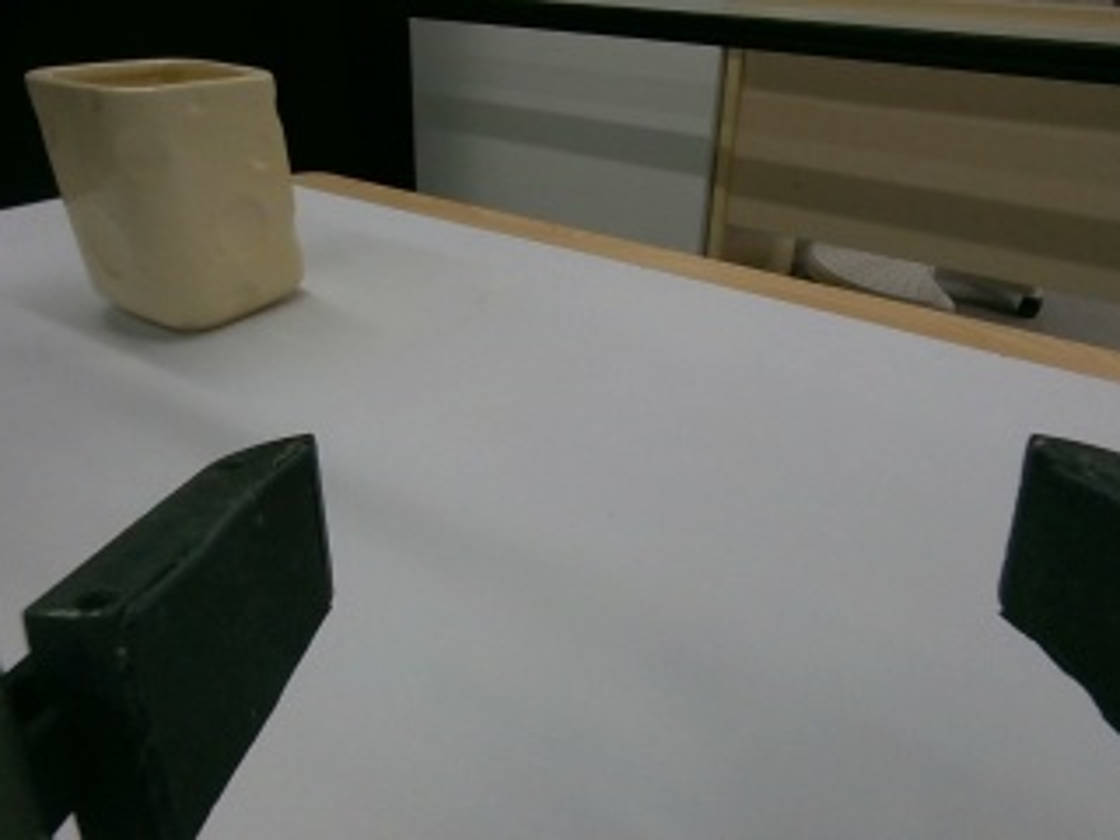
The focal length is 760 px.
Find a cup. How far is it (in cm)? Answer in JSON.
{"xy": [162, 131], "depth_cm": 31.5}
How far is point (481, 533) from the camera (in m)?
0.250
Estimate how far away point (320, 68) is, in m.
1.278
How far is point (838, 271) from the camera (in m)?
1.983
